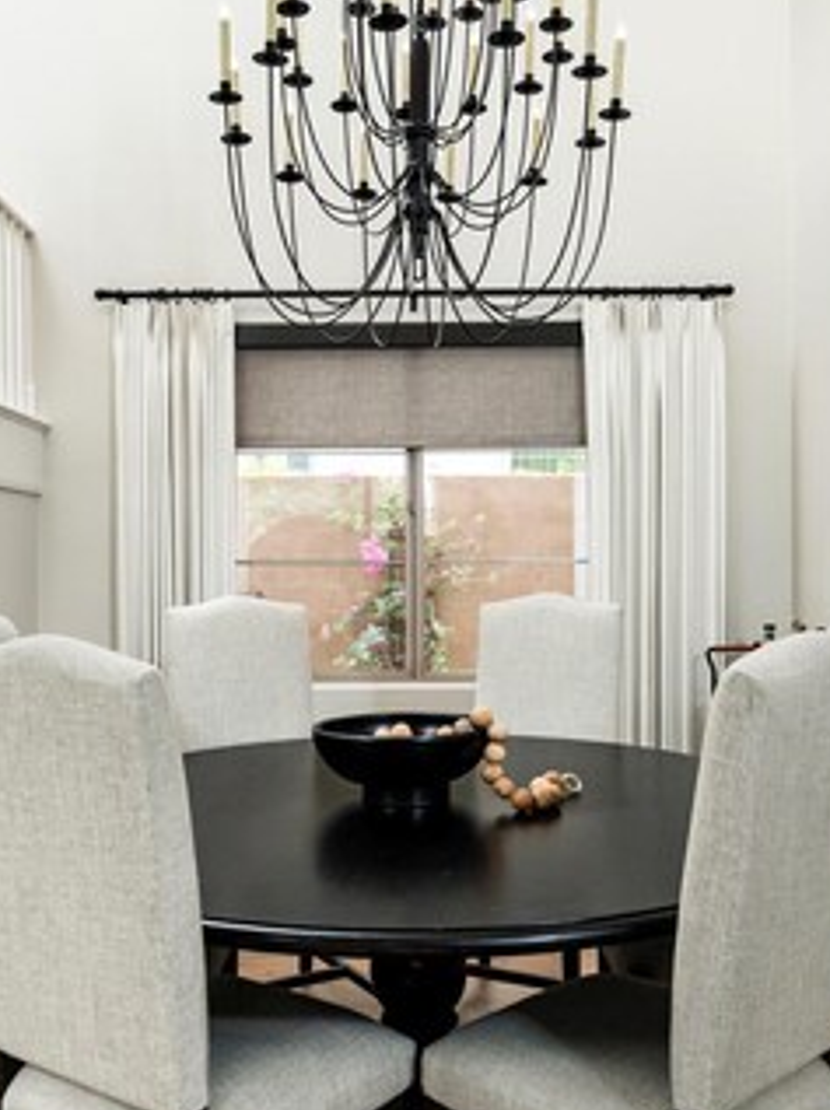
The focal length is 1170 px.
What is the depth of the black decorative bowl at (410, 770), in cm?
209.1
